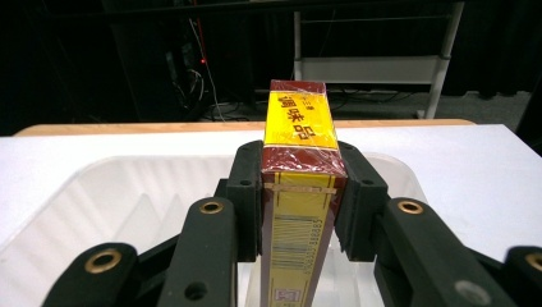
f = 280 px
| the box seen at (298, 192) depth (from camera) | 8.3 cm |
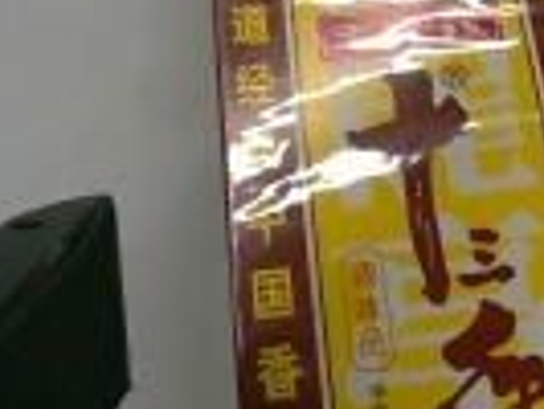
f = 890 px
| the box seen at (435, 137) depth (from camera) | 12.8 cm |
